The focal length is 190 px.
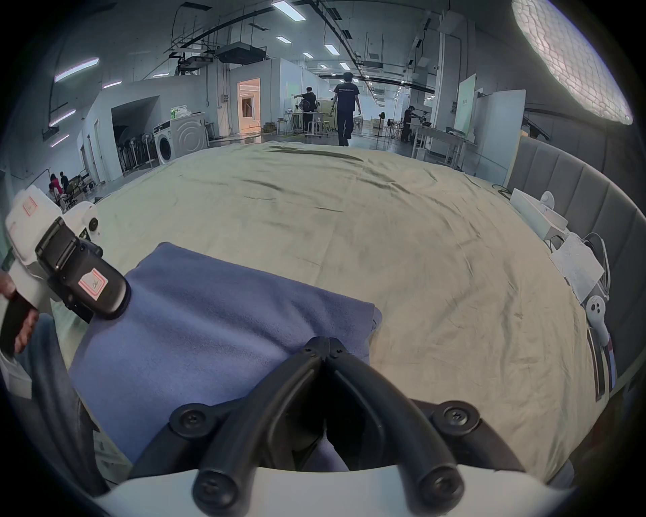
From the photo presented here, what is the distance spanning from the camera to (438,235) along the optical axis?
266mm

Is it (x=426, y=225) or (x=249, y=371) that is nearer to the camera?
(x=249, y=371)

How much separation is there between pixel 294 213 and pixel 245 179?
21.7cm

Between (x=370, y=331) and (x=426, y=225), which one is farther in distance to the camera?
(x=426, y=225)

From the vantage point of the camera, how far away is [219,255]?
207 millimetres

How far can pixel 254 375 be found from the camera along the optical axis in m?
0.108

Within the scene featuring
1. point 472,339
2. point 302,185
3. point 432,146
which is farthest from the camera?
point 432,146

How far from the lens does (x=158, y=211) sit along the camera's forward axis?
295mm

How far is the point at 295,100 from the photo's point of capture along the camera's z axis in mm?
5273

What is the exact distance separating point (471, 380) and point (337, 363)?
135 millimetres

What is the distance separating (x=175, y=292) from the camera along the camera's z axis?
0.145 m

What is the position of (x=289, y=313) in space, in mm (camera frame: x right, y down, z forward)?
(-26, 42, 143)

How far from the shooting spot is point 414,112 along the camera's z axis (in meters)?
4.859

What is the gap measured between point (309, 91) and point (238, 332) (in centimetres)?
704.6

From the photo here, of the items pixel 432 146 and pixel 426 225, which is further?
pixel 432 146

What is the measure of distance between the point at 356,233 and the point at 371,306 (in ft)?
0.408

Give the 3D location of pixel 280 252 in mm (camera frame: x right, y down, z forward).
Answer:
(-49, -7, 217)

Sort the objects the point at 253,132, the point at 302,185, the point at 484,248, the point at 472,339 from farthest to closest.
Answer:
the point at 253,132 → the point at 302,185 → the point at 484,248 → the point at 472,339

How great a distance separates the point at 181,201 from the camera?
0.327 meters

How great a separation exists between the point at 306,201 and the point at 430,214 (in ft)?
0.761

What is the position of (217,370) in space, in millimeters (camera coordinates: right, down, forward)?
(-74, 78, 106)

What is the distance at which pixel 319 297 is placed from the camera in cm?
15.7

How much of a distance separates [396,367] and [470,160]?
13.955 feet
